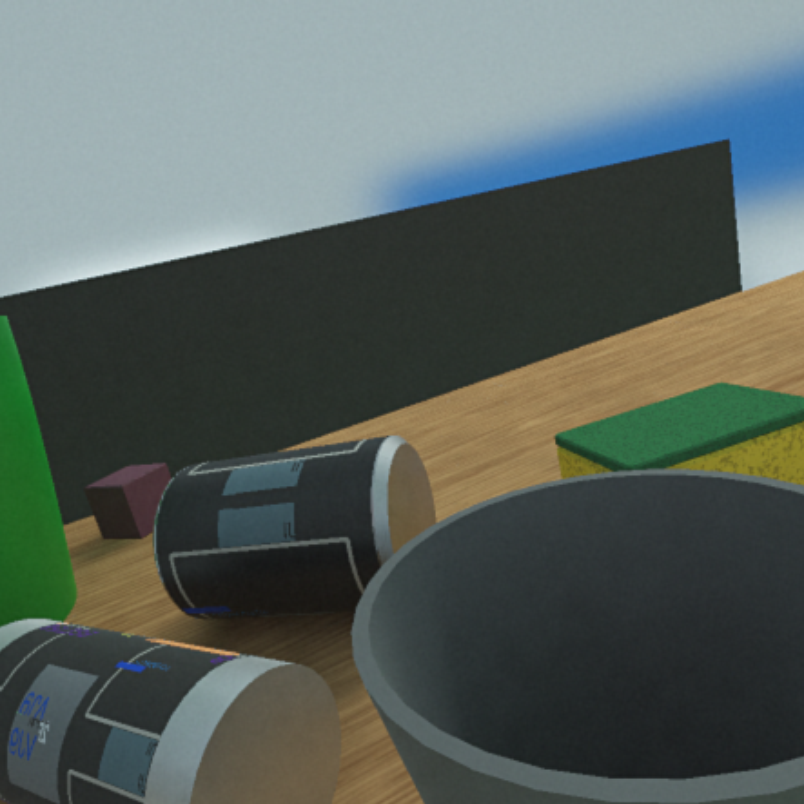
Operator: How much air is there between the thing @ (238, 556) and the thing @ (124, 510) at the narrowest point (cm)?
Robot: 14
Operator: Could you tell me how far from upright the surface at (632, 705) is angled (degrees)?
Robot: 9
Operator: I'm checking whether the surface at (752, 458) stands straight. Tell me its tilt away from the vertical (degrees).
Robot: 0
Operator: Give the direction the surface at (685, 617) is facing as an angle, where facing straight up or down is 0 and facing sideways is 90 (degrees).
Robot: 81
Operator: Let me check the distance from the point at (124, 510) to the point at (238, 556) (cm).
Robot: 22
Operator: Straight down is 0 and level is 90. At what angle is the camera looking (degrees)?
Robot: 77
